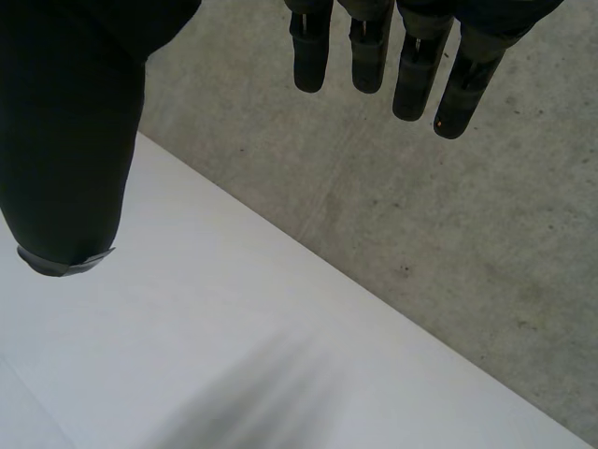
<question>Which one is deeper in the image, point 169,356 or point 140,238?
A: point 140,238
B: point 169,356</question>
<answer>A</answer>
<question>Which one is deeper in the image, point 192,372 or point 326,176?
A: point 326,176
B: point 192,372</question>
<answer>A</answer>
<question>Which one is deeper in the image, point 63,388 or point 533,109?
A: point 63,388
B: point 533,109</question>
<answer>B</answer>
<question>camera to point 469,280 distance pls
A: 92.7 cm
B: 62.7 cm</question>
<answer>B</answer>
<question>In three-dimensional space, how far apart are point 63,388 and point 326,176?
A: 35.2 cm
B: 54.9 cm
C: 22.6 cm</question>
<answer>B</answer>
